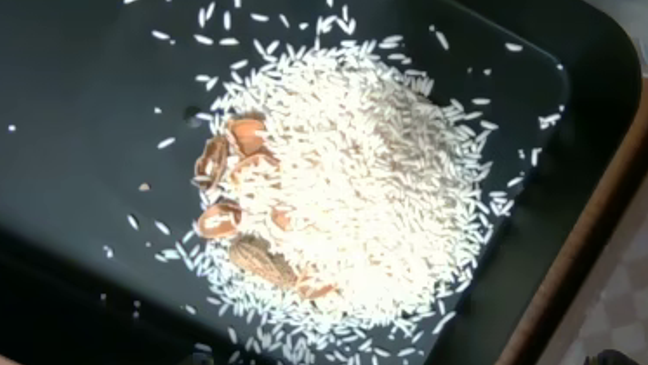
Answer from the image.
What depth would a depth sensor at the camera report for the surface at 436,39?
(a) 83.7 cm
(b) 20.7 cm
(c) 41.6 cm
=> b
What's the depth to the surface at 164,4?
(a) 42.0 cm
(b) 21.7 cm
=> b
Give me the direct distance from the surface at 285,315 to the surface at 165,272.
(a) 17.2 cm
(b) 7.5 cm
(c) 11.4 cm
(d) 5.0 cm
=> d
